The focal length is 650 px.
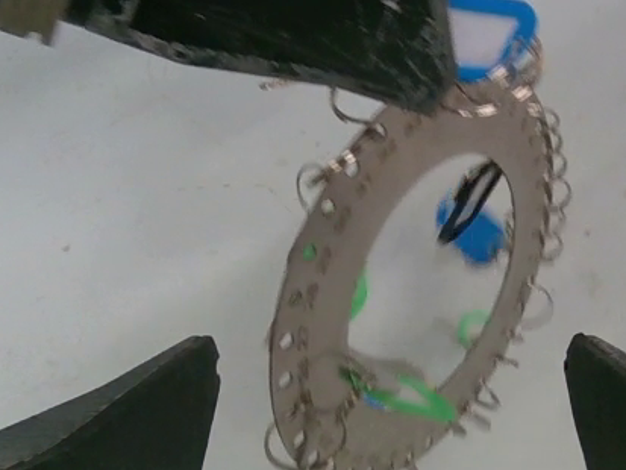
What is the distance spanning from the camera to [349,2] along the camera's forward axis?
0.124 metres

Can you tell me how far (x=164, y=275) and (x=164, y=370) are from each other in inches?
10.33

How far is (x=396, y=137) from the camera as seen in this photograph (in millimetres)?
161

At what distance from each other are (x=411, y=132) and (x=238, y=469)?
0.222 m

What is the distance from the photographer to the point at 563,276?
0.394 m

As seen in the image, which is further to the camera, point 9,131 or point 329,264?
point 9,131

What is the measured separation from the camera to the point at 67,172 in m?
0.408

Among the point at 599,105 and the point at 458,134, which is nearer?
the point at 458,134

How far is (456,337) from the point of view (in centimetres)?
36.7

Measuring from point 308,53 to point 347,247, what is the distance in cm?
5.1

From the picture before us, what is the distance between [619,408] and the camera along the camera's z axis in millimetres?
109

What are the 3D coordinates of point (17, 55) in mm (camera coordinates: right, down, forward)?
(-189, -115, 454)

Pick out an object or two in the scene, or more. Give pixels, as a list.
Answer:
- green tag [408, 397]
- keyring [329, 281]

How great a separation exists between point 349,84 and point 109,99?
1.105 ft

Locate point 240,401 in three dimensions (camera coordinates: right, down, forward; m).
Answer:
(-0.037, 0.086, 0.341)

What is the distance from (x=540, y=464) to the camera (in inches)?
13.02

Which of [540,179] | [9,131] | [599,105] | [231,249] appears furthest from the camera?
[599,105]

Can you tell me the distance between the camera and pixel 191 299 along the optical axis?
369mm
